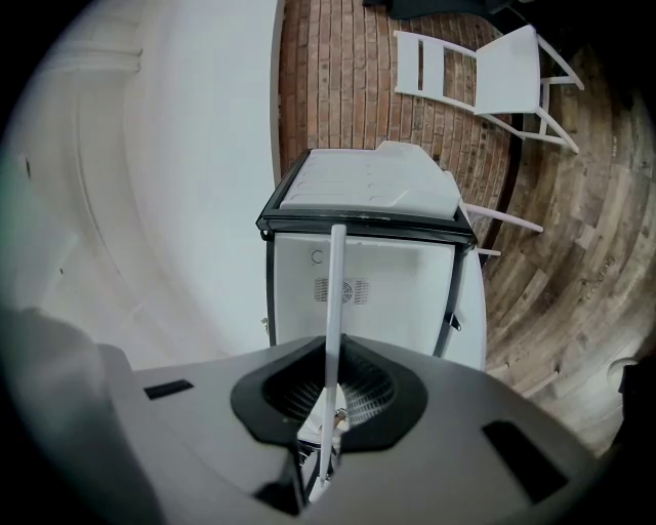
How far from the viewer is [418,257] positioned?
46.2 cm

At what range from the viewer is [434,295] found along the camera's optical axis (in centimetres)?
35.5

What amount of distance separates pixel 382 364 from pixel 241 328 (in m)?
1.966

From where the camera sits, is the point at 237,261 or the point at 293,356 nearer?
the point at 293,356

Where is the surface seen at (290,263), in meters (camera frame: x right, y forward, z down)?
(-0.112, 0.420, 0.006)

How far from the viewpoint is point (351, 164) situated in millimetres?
420

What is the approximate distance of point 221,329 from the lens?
1.681m

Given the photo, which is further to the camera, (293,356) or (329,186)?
(329,186)

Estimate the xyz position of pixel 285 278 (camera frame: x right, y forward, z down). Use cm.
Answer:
(-12.0, 39.8, 4.6)

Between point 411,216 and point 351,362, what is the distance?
27.6cm

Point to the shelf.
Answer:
(335, 298)

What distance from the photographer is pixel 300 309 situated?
528 mm

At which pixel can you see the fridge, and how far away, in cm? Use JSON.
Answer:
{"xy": [390, 278], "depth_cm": 52.0}

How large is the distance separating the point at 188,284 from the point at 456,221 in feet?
6.833

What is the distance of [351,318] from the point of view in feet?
1.837

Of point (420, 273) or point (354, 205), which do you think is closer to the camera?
point (354, 205)

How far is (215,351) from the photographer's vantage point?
6.878ft

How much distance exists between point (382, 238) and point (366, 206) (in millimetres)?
78

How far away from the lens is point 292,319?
45.2cm
